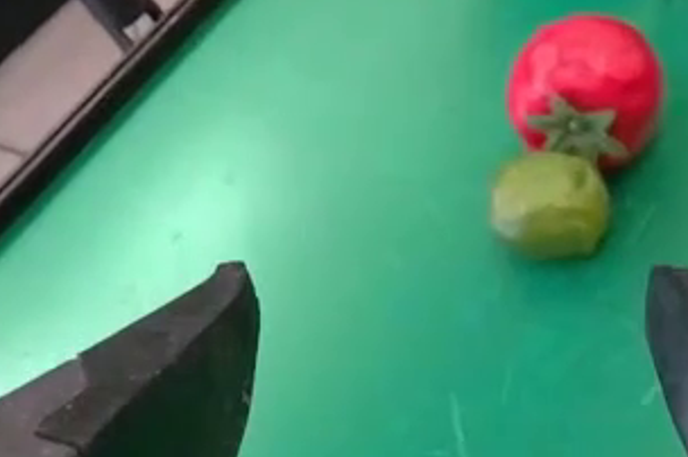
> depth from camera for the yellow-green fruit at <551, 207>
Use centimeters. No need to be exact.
I'd say 30 centimeters.
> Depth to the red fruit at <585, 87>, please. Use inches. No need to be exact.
12 inches from the camera.
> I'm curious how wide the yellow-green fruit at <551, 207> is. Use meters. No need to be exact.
Around 0.05 meters, I'd say.
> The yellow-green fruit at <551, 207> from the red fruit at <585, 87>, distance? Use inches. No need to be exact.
Around 2 inches.
